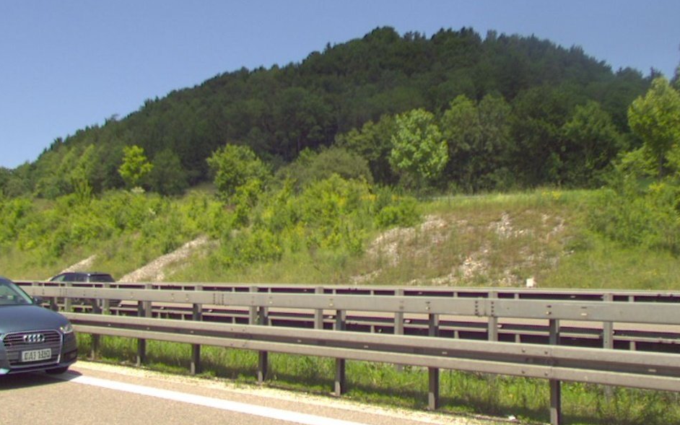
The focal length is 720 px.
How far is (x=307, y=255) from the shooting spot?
135 feet

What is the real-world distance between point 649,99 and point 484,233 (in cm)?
985

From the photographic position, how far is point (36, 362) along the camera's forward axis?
9.20 meters

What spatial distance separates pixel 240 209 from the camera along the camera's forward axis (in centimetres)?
5223

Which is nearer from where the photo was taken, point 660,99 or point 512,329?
point 512,329

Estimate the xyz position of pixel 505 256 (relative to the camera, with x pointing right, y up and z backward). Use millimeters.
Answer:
(7686, -2009, -34007)

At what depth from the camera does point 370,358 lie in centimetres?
777

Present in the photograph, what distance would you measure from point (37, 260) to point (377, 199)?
32426mm

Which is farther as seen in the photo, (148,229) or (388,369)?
(148,229)

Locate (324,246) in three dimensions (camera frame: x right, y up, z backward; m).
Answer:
(-0.93, -1.95, -41.91)

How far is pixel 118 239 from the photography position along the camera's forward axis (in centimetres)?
5929

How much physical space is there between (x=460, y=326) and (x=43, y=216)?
6773 centimetres

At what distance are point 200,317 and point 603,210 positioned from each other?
2926 centimetres

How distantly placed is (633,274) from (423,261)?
10599 millimetres

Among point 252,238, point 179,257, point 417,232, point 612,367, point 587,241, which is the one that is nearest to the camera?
point 612,367

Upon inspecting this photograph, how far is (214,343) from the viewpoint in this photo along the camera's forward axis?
369 inches

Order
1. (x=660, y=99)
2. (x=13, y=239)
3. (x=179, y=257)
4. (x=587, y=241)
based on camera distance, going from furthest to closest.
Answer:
(x=13, y=239) > (x=179, y=257) > (x=660, y=99) > (x=587, y=241)

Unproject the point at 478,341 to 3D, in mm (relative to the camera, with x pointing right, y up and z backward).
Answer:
(1646, -1511, -8686)

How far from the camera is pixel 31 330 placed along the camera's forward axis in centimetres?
918

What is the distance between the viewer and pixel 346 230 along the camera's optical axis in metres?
40.7

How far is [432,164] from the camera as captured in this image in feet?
149

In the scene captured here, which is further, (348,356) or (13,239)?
(13,239)

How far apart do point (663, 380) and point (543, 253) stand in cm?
2767
